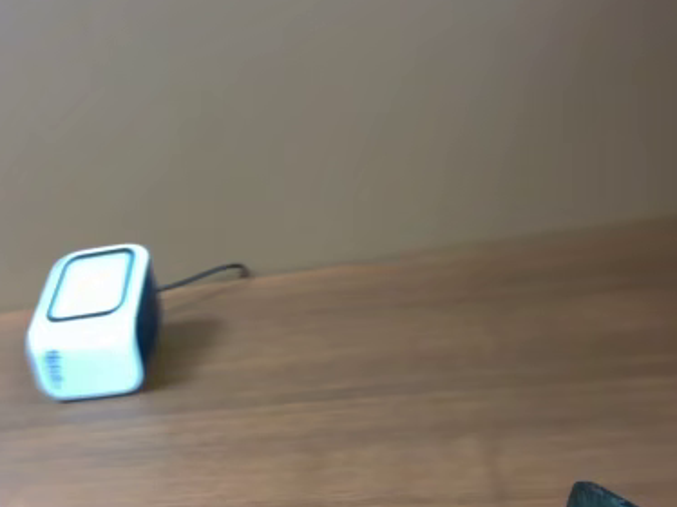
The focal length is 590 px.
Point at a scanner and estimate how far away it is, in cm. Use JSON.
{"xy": [91, 323], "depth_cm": 46.6}
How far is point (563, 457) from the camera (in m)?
0.333
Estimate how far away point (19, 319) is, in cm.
65.8
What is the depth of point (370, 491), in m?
0.337
